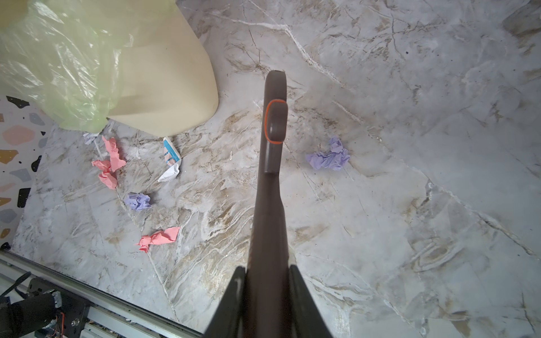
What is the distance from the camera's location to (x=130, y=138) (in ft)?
1.579

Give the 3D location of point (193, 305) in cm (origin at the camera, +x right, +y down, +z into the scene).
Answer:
(-13.4, 24.0, 35.3)

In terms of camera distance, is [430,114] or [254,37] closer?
[430,114]

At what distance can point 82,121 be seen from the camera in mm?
228

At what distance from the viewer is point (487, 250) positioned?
0.846ft

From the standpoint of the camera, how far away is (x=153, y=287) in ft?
1.255

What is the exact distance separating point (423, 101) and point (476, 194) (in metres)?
0.152

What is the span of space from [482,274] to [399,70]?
0.311 m

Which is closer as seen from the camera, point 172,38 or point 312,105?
point 172,38

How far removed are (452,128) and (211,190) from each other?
1.396 feet

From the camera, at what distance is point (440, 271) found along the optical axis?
267mm

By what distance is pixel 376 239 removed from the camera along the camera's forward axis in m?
0.295

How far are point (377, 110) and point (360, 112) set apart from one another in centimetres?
2.6

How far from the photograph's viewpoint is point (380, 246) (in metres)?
0.292

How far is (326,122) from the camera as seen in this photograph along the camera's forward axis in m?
0.352

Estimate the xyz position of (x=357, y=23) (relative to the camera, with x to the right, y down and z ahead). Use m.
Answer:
(0.180, -0.267, 0.376)

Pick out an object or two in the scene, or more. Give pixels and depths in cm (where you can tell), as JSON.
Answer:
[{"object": "yellow liner", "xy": [58, 58], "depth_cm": 19.1}, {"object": "brush handle", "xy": [270, 190]}]

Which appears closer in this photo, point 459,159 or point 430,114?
point 459,159
